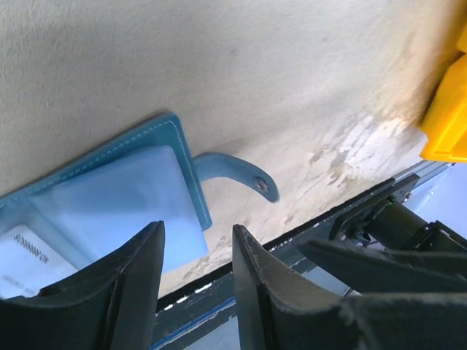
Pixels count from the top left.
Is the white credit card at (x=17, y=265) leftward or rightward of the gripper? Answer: left
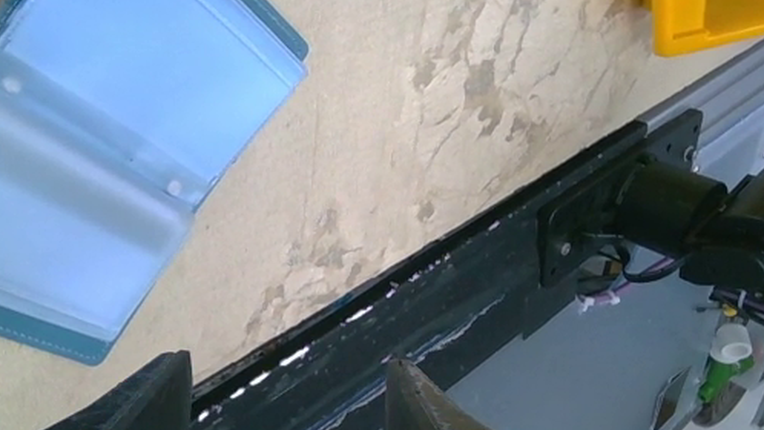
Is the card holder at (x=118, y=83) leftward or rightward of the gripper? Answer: left
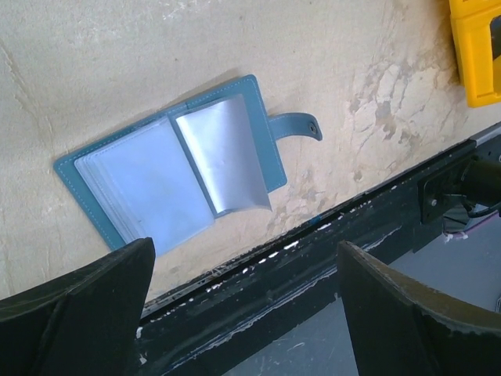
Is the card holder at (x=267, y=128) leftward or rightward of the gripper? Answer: right
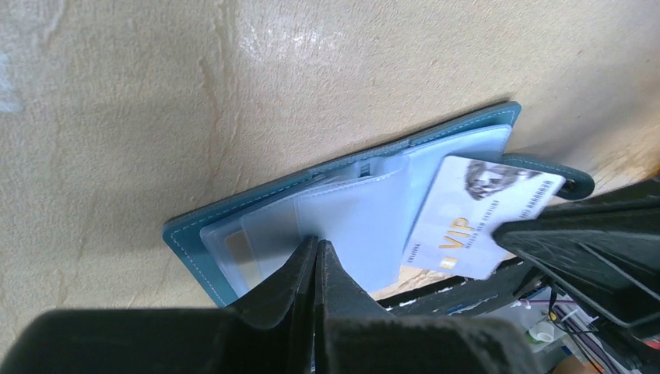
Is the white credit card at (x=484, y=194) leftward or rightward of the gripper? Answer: right
